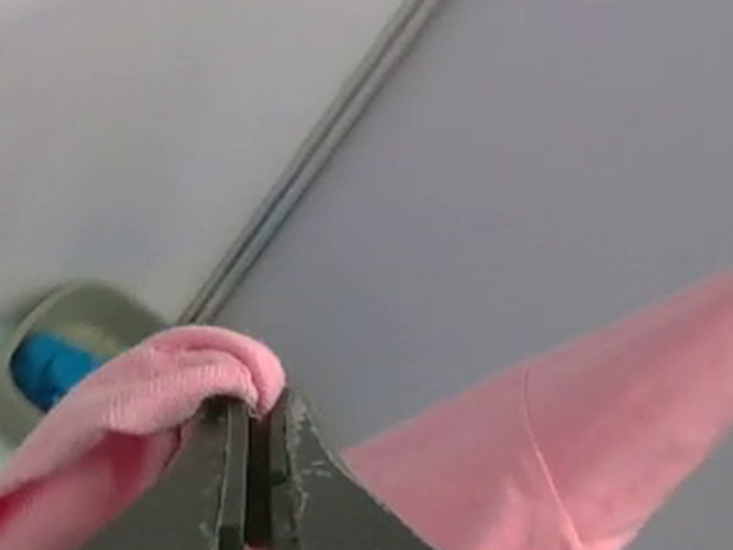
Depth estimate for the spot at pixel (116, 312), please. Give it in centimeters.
109.5
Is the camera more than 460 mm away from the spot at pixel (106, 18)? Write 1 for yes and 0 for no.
1
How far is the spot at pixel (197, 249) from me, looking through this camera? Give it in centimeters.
117.0
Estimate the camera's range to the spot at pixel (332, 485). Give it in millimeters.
102
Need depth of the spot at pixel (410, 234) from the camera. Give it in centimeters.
109.4
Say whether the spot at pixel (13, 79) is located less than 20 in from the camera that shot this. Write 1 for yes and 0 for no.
0
